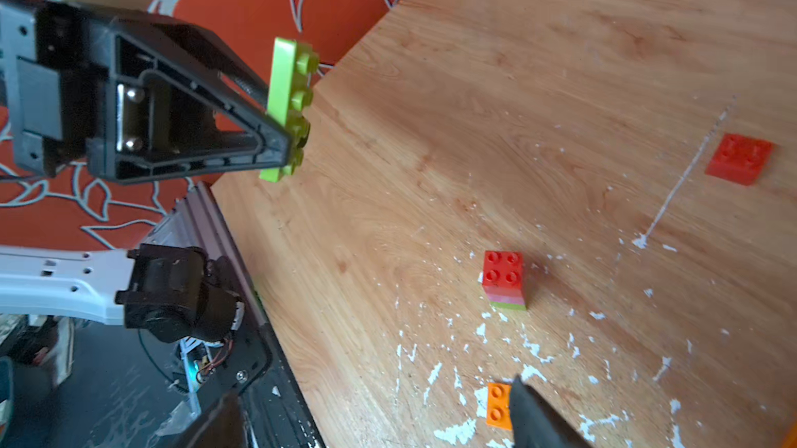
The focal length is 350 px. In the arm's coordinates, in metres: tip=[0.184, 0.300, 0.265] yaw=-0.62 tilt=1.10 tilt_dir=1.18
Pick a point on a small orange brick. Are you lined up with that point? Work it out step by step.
Small orange brick: pixel (498, 405)
Spot straight below the gripper: (504, 439)
Error right in the image ≈ 0.000 m
Error up in the image ≈ 0.024 m
Image right, in the arm's axes = (cos(yaw), sin(yaw)) = (cos(-0.62), sin(-0.62)) = (0.814, -0.581)
Image up, in the arm's axes = (-sin(yaw), cos(yaw)) = (0.581, 0.814)
Move = error right × image right + error up × image up = 0.000 × (0.814, -0.581) + 0.024 × (0.581, 0.814) = (0.014, 0.020) m
Goal = tip + move = (0.184, 0.300) + (0.014, 0.020) = (0.198, 0.320) m
Distance to move = √(0.014² + 0.020²) = 0.024 m
Lined up (within 0.02 m)? 0.024 ≥ 0.02, so no
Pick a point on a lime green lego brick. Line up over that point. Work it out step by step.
Lime green lego brick: pixel (289, 104)
Spot straight below the gripper: (504, 439)
Error right in the image ≈ -0.039 m
Error up in the image ≈ 0.118 m
Image right, in the arm's axes = (cos(yaw), sin(yaw)) = (cos(-0.62), sin(-0.62)) = (0.814, -0.581)
Image up, in the arm's axes = (-sin(yaw), cos(yaw)) = (0.581, 0.814)
Move = error right × image right + error up × image up = -0.039 × (0.814, -0.581) + 0.118 × (0.581, 0.814) = (0.037, 0.119) m
Goal = tip + move = (0.184, 0.300) + (0.037, 0.119) = (0.221, 0.419) m
Distance to move = √(0.037² + 0.119²) = 0.125 m
Lined up to begin with (within 0.02 m)? 0.125 ≥ 0.02, so no
